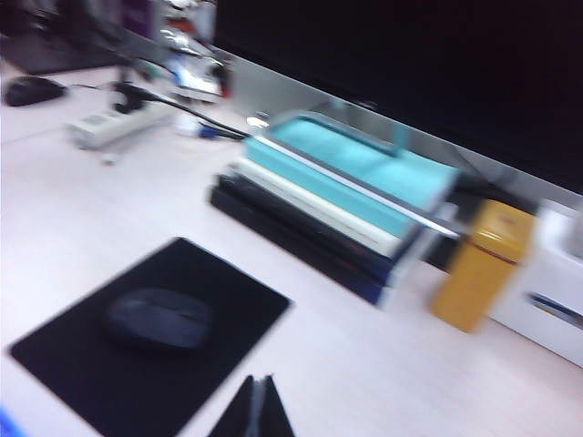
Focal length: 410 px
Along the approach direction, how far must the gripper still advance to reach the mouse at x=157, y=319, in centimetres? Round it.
22 centimeters more.

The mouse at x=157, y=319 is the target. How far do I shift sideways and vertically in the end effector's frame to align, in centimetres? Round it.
The gripper should go 13 centimeters to the left and 21 centimeters down.

